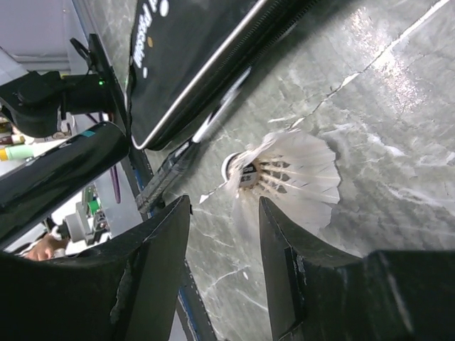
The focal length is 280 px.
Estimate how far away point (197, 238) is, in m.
0.33
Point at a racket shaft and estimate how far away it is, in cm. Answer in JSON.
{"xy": [206, 126], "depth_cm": 23.1}
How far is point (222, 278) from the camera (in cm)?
30.1
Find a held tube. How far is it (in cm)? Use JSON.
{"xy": [64, 170], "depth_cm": 35.9}
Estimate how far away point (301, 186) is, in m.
0.17
